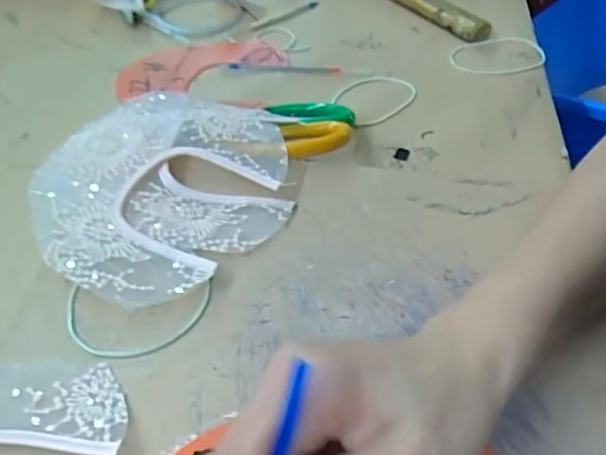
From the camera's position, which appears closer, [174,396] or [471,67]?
[174,396]

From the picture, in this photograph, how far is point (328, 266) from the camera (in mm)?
312

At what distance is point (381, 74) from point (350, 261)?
9.01 inches

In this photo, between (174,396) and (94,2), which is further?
(94,2)

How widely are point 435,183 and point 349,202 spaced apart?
0.058 meters

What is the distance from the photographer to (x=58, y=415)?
0.820 feet

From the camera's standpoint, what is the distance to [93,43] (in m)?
0.525

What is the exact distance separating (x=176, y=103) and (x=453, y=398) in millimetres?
276

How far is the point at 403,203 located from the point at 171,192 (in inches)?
5.49

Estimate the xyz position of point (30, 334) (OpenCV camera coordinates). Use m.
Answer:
(-0.134, 0.052, 0.282)

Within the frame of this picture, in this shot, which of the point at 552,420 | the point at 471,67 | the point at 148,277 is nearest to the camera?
the point at 552,420

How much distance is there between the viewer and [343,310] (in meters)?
0.292

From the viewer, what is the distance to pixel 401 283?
304 mm

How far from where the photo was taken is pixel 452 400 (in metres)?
0.202

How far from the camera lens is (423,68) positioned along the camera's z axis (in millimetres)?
497

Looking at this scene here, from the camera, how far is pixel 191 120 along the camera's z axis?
371 millimetres

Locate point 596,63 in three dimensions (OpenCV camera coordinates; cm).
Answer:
(53.6, -30.0, 105.0)

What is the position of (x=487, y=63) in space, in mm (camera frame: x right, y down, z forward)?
(161, -143, 502)

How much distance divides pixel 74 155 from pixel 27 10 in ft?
1.018

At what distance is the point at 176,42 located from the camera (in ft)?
1.759

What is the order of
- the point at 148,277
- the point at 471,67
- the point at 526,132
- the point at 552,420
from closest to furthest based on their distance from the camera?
the point at 552,420
the point at 148,277
the point at 526,132
the point at 471,67

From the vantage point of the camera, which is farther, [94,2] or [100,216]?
[94,2]

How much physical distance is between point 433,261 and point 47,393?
0.202 m
